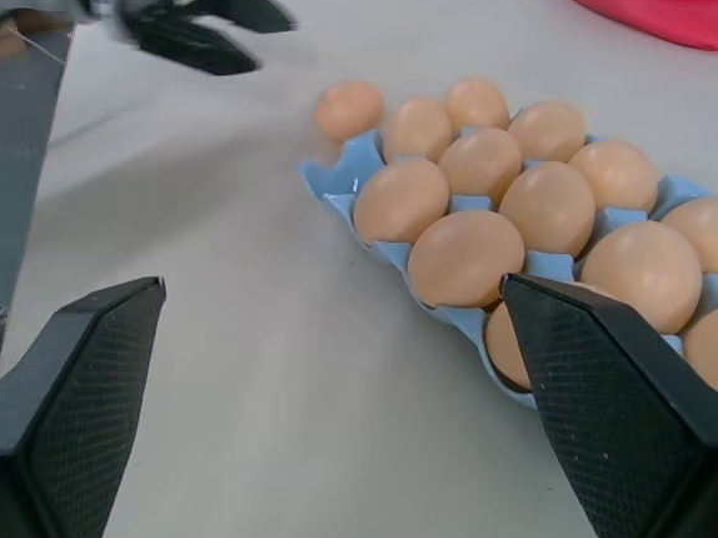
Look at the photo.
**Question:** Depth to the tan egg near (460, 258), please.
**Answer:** About 19.2 centimetres.

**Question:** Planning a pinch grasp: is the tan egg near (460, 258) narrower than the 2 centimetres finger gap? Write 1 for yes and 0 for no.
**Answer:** 0

